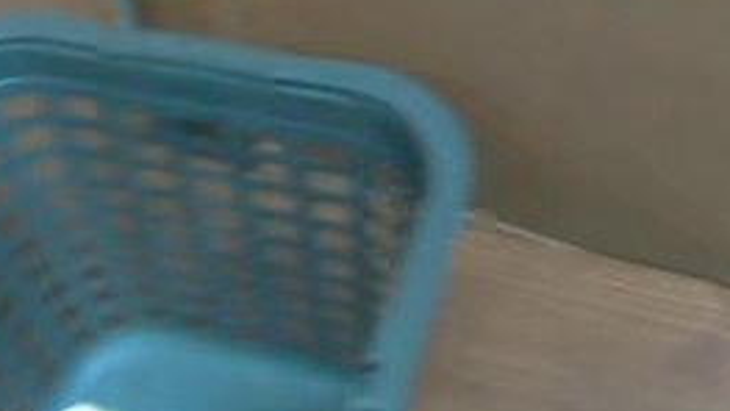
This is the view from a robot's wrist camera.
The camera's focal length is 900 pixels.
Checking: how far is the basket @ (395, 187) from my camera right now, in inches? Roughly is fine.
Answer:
Around 18 in.
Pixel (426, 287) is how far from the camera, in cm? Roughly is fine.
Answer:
Around 36 cm.
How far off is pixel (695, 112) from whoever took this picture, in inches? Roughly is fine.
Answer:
Around 23 in.
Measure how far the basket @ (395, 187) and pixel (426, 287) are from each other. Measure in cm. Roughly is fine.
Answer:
Around 10 cm.
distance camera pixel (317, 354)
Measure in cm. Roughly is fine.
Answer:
Around 61 cm.
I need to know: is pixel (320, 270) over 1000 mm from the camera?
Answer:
Nope.
